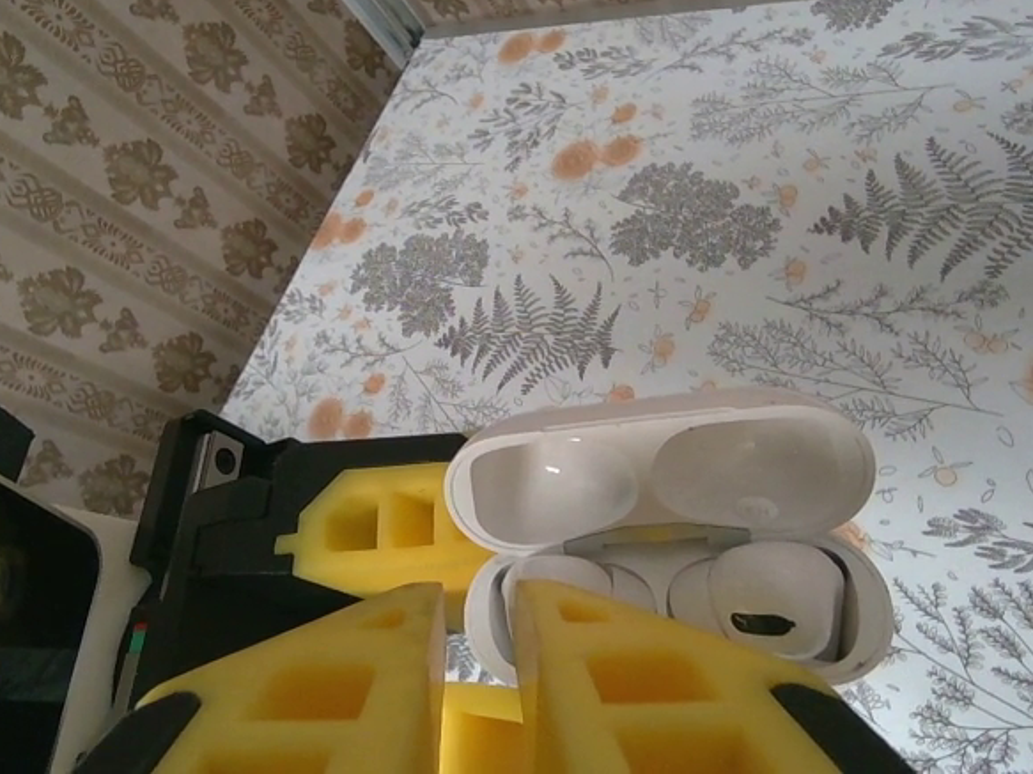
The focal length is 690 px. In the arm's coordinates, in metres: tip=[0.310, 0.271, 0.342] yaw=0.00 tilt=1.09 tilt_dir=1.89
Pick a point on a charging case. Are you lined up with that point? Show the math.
Charging case: at (644, 489)
Where the gripper would land if lowered straight down: (829, 722)
Offset right in the image: about 0.021 m, after correcting for the viewing angle (in raw pixels, the point is left of the landing spot)
Offset up in the image: about 0.016 m
Image right, in the arm's axes = (cos(yaw), sin(yaw)) = (cos(0.00), sin(0.00)) = (1.000, 0.000)
Image up, in the arm's axes = (-sin(yaw), cos(yaw)) = (0.000, 1.000)
Move = offset right * image right + offset up * image up = 0.021 * (1.000, 0.000) + 0.016 * (0.000, 1.000) = (0.021, 0.016) m
Goal = tip + move = (0.310, 0.271) + (0.021, 0.016) = (0.331, 0.287) m
Distance to move = sqrt(0.021^2 + 0.016^2) = 0.026 m
Lined up (within 0.02 m)? 0.026 >= 0.02, so no
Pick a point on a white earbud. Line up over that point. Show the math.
White earbud: at (771, 595)
Where the gripper would land if lowered straight down: (829, 722)
Offset right in the image: about 0.035 m, after correcting for the viewing angle (in raw pixels, the point is left of the landing spot)
Offset up in the image: about 0.000 m
Image right, in the arm's axes = (cos(yaw), sin(yaw)) = (cos(0.00), sin(0.00)) = (1.000, 0.000)
Image up, in the arm's axes = (-sin(yaw), cos(yaw)) = (0.000, 1.000)
Move = offset right * image right + offset up * image up = 0.035 * (1.000, 0.000) + 0.000 * (0.000, 1.000) = (0.035, 0.000) m
Goal = tip + move = (0.310, 0.271) + (0.035, 0.000) = (0.345, 0.271) m
Distance to move = sqrt(0.035^2 + 0.000^2) = 0.035 m
Lined up to begin with (within 0.02 m)? 0.035 >= 0.02, so no
